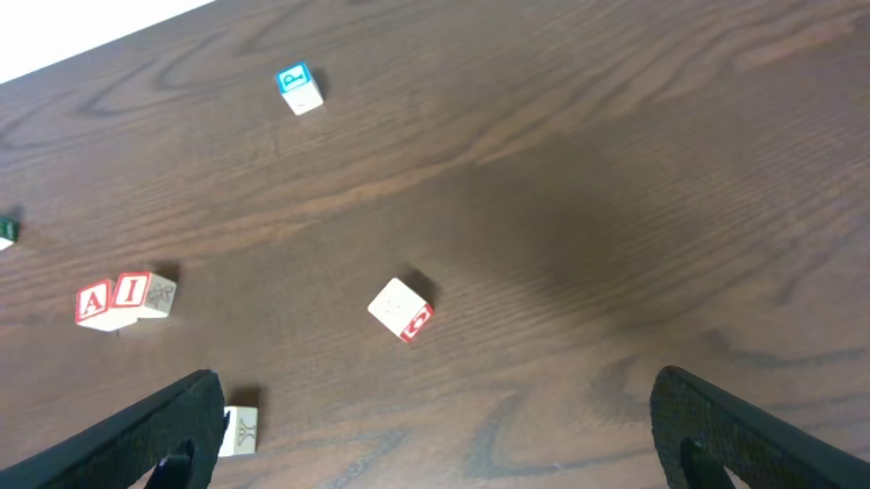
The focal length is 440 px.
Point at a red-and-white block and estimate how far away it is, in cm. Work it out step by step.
Pixel: (400, 307)
Edge pixels: (380, 292), (420, 326)
Apparent span = √((420 - 380)² + (326 - 292)²) = 52 px
Actual span ≈ 3.7 cm
Distance from the camera = focal length · actual span / apparent span = 440 · 3.7 / 52 = 31.3 cm
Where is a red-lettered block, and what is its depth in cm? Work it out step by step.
Pixel: (98, 317)
Edge pixels: (93, 285), (110, 331)
Apparent span = √((110 - 93)² + (331 - 285)²) = 49 px
Actual span ≈ 4.1 cm
Distance from the camera = focal length · actual span / apparent span = 440 · 4.1 / 49 = 36.8 cm
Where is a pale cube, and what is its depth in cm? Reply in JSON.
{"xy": [239, 435], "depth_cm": 29.7}
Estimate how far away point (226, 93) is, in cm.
46.0
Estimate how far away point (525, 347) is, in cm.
30.5
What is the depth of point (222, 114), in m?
0.449
